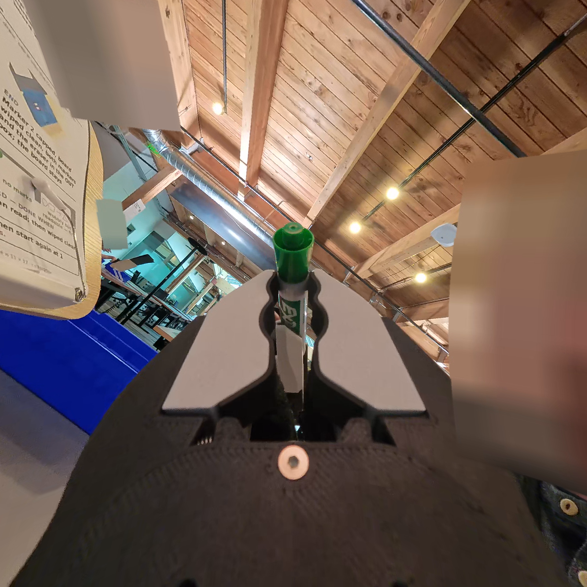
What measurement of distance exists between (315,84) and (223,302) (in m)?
3.011

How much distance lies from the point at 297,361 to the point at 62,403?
0.403m

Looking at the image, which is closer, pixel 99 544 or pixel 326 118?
pixel 99 544

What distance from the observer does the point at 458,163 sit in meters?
2.192

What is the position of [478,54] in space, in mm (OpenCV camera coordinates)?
(1215, -1573, 1622)

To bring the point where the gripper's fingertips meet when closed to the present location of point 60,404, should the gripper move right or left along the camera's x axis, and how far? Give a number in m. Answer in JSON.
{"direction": "left", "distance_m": 0.334}

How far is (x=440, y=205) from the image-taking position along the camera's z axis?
101.76 inches

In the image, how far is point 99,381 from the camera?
0.363 metres

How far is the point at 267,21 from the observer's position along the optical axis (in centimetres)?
196.2

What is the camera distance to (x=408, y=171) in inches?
98.11

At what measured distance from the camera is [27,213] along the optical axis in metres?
0.181

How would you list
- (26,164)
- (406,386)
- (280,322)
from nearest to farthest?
(406,386) < (280,322) < (26,164)

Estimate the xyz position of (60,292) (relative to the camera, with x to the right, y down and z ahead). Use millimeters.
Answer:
(-168, -1, 178)

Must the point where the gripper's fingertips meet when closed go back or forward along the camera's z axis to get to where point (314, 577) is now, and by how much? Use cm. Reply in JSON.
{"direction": "back", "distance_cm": 10.6}

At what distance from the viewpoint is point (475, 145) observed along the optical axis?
2.013 m

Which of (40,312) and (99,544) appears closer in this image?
(99,544)

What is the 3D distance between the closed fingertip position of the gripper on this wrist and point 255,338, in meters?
0.067

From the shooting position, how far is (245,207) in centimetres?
409.1

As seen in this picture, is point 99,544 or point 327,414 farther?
point 327,414

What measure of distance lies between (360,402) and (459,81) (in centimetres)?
258.9

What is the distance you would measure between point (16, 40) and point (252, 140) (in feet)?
11.119

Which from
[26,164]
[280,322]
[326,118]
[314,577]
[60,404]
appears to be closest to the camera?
[314,577]

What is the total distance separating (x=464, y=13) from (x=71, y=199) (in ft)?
7.989

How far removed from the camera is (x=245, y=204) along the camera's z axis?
13.922ft

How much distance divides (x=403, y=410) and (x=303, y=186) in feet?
12.497

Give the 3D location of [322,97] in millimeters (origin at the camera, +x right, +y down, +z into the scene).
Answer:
(280, -1912, 2409)

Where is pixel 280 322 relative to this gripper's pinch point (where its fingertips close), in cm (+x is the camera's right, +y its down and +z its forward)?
(-0.9, 2.9, 1.1)
